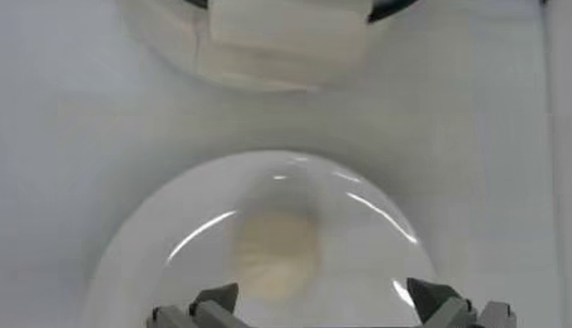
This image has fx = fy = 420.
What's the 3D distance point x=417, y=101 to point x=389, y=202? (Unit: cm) ~11.9 centimeters
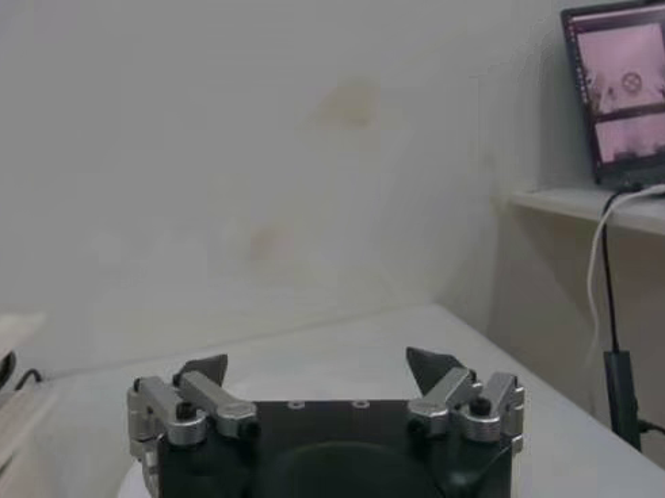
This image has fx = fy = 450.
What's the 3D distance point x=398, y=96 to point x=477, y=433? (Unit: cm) ~59.2 centimeters
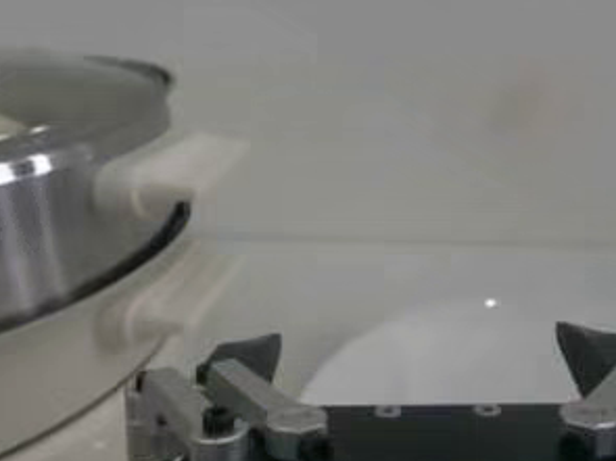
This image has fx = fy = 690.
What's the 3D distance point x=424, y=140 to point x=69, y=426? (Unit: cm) ~44.2 centimeters
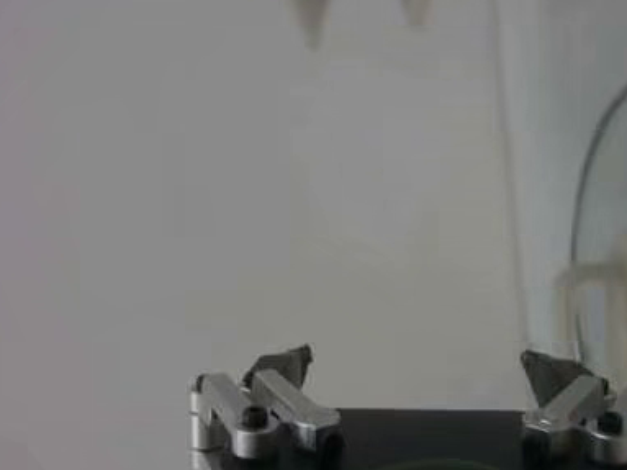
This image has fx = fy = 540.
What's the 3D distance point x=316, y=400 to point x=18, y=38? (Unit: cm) ~49.9 centimeters
